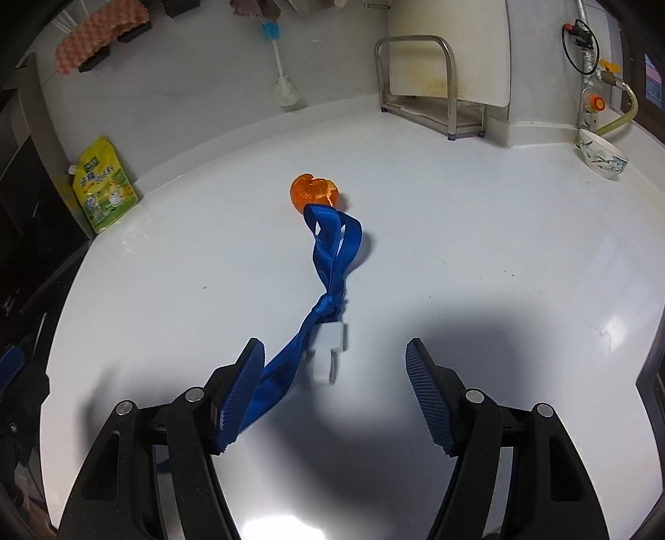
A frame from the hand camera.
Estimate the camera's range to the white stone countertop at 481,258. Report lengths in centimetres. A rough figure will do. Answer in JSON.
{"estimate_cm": 17}
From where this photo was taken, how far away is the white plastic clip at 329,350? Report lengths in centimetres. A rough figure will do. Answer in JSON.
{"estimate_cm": 14}
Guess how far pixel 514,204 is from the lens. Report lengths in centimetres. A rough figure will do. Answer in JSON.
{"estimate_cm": 21}
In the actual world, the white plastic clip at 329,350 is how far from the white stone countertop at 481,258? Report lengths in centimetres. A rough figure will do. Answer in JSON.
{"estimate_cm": 13}
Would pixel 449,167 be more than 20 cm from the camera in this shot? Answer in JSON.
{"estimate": true}
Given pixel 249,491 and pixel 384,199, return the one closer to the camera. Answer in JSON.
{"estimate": "pixel 249,491"}
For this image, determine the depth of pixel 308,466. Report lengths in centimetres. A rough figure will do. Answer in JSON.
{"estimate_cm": 10}
